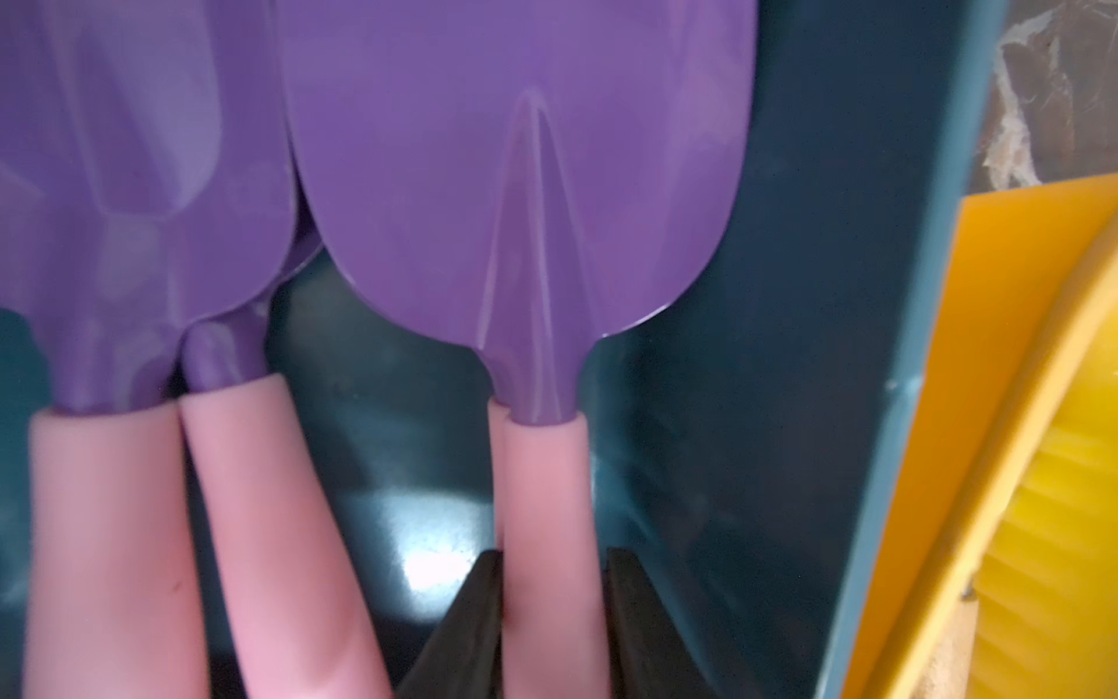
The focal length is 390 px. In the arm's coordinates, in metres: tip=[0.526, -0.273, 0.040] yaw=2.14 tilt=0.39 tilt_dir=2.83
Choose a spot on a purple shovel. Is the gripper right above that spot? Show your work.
Purple shovel: pixel (522, 141)
Going straight down, the gripper lands at: (557, 569)
Error right in the picture ≈ -0.007 m
Error up in the picture ≈ 0.089 m
Picture right, in the arm's axes = (cos(yaw), sin(yaw)) = (cos(2.14), sin(2.14)) = (-0.539, 0.842)
Picture up, in the arm's axes = (-sin(yaw), cos(yaw)) = (-0.842, -0.539)
Move = error right × picture right + error up × picture up = -0.007 × (-0.539, 0.842) + 0.089 × (-0.842, -0.539) = (-0.071, -0.054) m
New position = tip + move = (0.526, -0.273) + (-0.071, -0.054) = (0.455, -0.327) m
Length of the move = √((-0.071)² + (-0.054)²) = 0.089 m
Lined up (within 0.02 m)? 0.089 ≥ 0.02, so no
